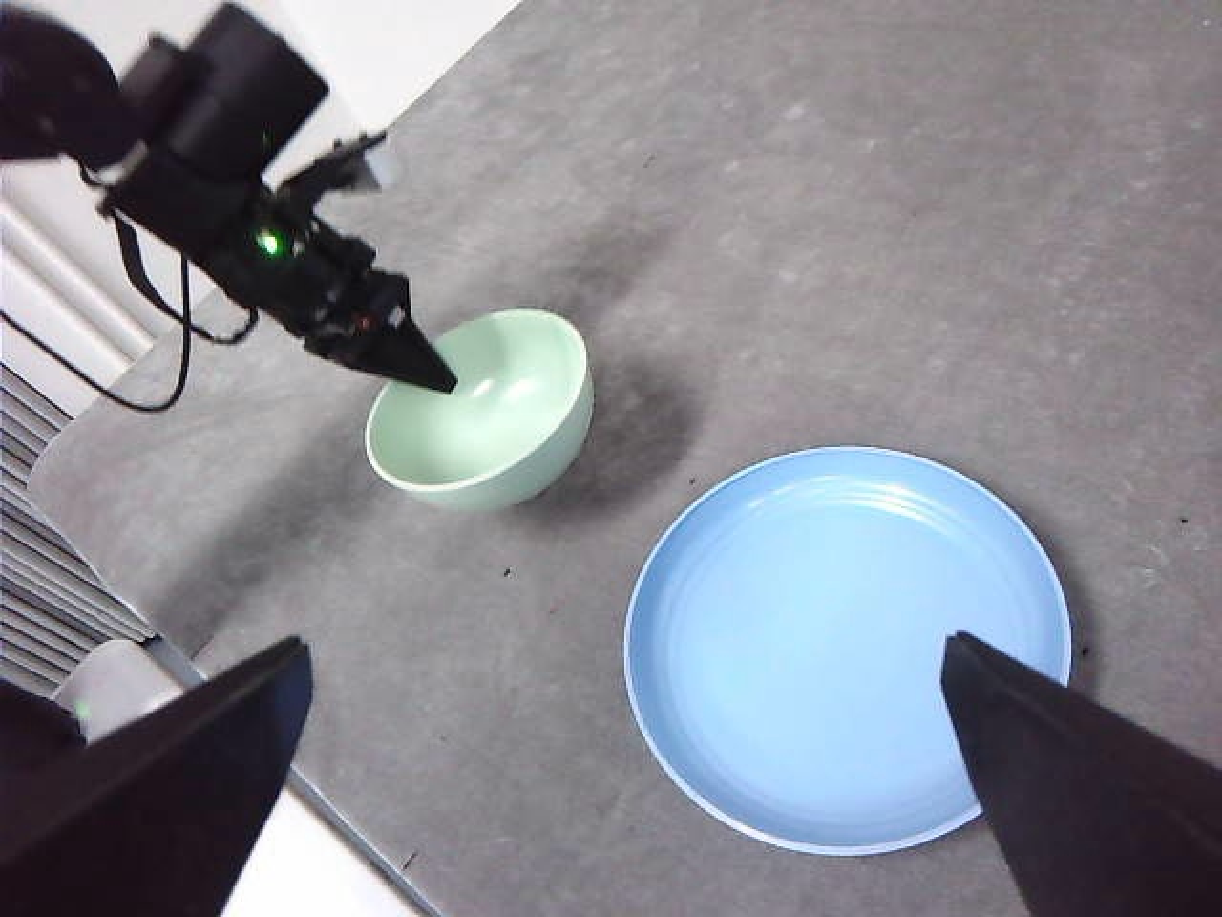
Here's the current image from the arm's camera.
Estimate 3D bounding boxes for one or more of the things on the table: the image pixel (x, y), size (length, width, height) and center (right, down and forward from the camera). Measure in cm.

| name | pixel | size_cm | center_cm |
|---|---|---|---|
| light green bowl | [518, 413] | [13.6, 13.4, 8.1] | [-6.3, -1.9, 51.8] |

